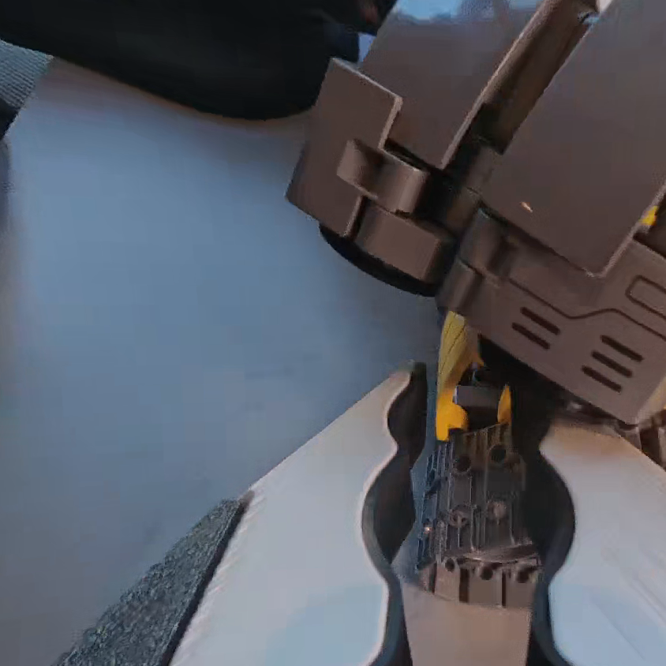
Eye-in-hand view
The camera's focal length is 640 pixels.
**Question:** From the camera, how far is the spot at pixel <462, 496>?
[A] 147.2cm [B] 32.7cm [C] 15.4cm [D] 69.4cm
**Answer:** [C]

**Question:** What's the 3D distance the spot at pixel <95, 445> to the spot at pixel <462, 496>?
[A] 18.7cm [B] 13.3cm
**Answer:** [B]

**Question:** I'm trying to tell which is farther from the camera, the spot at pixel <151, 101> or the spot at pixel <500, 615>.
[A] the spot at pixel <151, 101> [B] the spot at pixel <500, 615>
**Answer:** [A]

